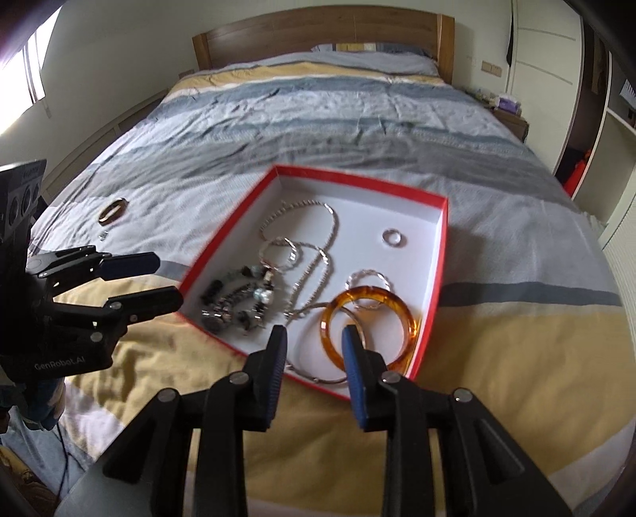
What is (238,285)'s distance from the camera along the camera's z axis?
0.754 feet

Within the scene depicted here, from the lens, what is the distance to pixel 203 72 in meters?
1.094

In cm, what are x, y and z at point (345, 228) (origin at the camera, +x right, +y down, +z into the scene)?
(3.2, -4.1, 25.6)

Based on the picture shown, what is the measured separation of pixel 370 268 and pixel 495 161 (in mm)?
380

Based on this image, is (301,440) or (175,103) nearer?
(301,440)

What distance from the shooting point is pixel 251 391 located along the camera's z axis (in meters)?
0.075

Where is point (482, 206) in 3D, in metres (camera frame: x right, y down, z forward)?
(0.223, -0.082, 0.262)

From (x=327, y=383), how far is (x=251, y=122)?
1.982ft

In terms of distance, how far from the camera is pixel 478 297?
0.605ft

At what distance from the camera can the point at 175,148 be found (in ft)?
1.593

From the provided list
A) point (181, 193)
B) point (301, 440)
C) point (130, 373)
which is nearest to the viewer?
point (301, 440)

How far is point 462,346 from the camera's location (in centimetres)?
16.4

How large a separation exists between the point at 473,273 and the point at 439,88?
104.5 centimetres

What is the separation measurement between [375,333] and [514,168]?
1.460ft

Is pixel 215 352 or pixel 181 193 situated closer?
pixel 215 352

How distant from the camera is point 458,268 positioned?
207mm

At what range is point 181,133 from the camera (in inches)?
22.22
